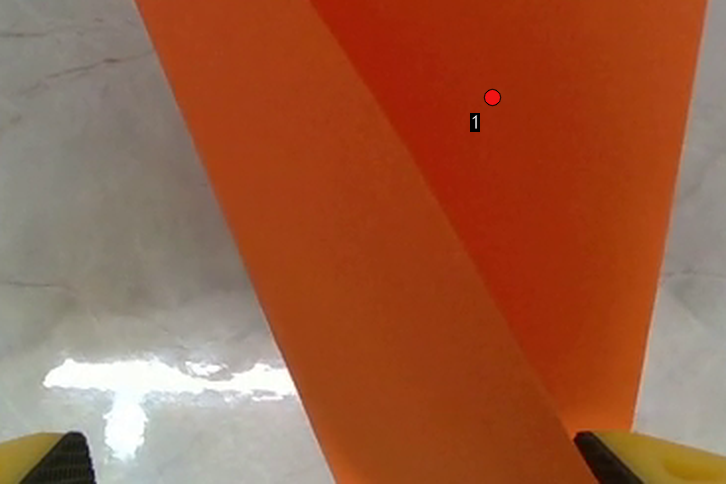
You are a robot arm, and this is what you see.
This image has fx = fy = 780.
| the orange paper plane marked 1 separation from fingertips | 5.8 centimetres |
